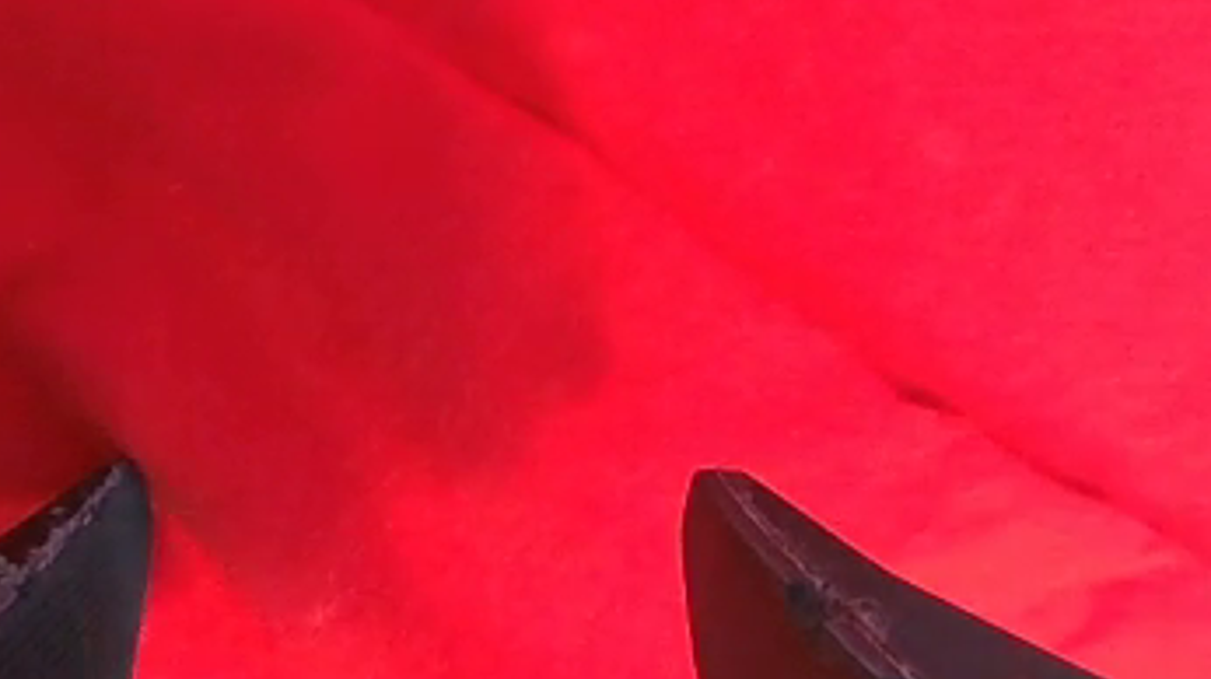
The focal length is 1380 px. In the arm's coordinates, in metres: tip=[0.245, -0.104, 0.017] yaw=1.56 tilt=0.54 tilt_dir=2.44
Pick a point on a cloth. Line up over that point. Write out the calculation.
Cloth: at (421, 12)
Going straight down, the gripper lands at: (412, 482)
Error right in the picture: about 0.001 m
Error up in the picture: about 0.051 m
Picture right, in the arm's axes = (cos(yaw), sin(yaw)) = (cos(1.56), sin(1.56)) = (0.011, 1.000)
Picture up, in the arm's axes = (-sin(yaw), cos(yaw)) = (-1.000, 0.011)
Move = error right * picture right + error up * picture up = 0.001 * (0.011, 1.000) + 0.051 * (-1.000, 0.011) = (-0.051, 0.002) m
New position = tip + move = (0.245, -0.104) + (-0.051, 0.002) = (0.194, -0.102) m
Distance to move = sqrt((-0.051)^2 + 0.002^2) = 0.051 m
Lined up before the move (within 0.02 m)? 0.051 >= 0.02, so no
